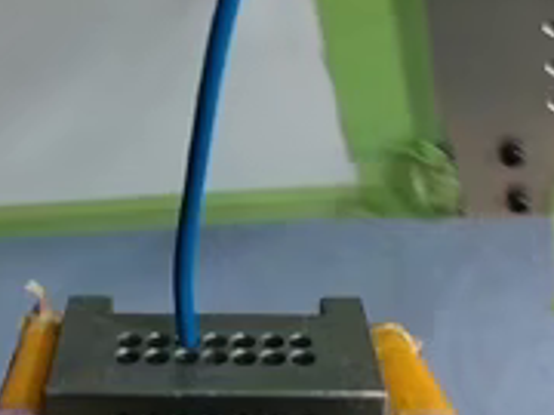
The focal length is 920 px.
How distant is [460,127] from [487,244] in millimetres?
188

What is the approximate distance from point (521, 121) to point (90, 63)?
0.197 m

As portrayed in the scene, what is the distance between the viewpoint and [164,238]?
21.79 inches

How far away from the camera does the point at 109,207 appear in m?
0.506

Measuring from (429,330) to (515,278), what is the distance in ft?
0.211

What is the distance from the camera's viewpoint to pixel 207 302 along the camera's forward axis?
610mm

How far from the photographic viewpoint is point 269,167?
465 millimetres

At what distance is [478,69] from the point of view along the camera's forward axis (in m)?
0.401

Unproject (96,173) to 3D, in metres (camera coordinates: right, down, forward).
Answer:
(-0.095, -0.018, 0.483)

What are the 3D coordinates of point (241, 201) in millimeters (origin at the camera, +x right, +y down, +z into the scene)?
(-19, -3, 489)

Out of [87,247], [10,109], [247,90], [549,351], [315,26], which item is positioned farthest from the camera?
[549,351]

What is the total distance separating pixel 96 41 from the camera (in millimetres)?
421

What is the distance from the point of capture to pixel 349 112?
0.427 meters

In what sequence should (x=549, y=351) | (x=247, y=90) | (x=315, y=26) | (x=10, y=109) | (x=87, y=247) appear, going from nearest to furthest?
(x=315, y=26) → (x=247, y=90) → (x=10, y=109) → (x=87, y=247) → (x=549, y=351)

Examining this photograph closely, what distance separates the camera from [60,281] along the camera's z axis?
1.944 feet

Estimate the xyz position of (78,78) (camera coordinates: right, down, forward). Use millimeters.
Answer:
(-95, -62, 438)

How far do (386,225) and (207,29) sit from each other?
0.759 ft

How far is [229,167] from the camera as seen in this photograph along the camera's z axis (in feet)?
1.539

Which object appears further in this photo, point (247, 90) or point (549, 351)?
point (549, 351)

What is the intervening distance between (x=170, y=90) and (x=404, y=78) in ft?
0.356

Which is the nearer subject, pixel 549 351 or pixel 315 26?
pixel 315 26

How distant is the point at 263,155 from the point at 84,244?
16.5 centimetres

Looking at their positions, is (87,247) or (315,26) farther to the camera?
(87,247)
